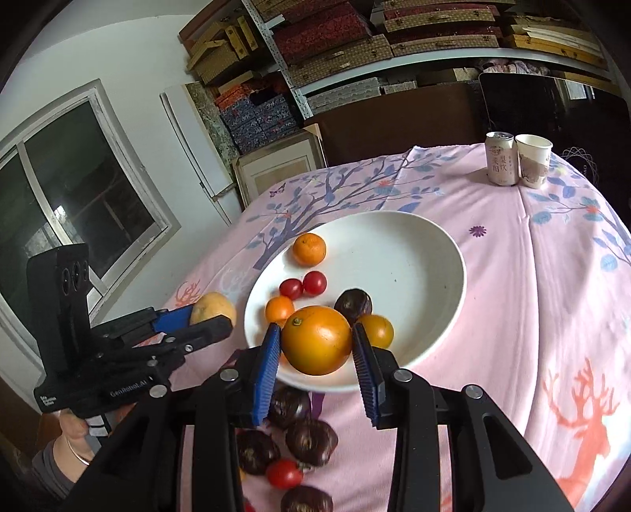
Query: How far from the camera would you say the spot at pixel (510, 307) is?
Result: Roughly 18.4 cm.
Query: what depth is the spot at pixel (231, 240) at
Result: Roughly 55.1 cm.
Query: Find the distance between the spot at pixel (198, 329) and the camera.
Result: Roughly 15.2 cm.
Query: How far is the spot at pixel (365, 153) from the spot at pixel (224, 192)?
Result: Roughly 94.5 cm.
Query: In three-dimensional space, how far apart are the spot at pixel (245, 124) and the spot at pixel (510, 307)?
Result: Roughly 168.4 cm.
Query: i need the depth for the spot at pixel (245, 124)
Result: Roughly 136.2 cm.
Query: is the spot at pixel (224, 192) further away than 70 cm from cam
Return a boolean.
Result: True
